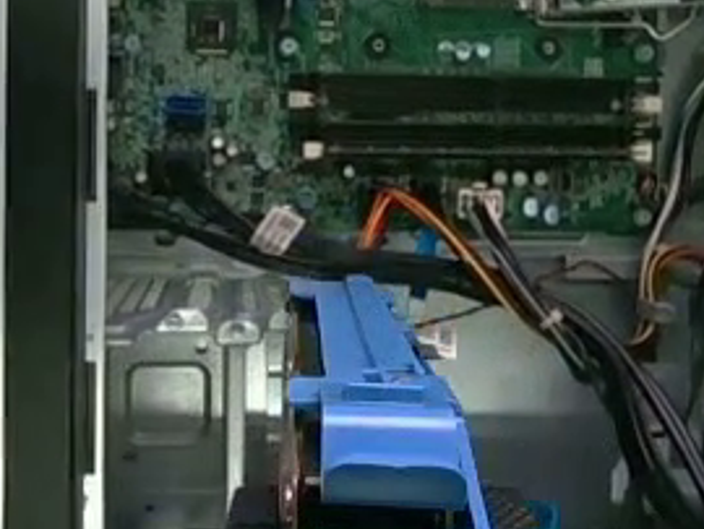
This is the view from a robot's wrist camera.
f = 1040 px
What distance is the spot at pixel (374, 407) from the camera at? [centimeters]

13.8 cm

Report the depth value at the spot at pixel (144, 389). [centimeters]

46.1 cm

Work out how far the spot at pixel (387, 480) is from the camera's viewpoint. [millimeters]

129 mm

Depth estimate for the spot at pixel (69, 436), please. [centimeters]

28.7 cm

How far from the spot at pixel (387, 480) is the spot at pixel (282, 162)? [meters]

0.320 m

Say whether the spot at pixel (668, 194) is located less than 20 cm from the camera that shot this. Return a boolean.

False

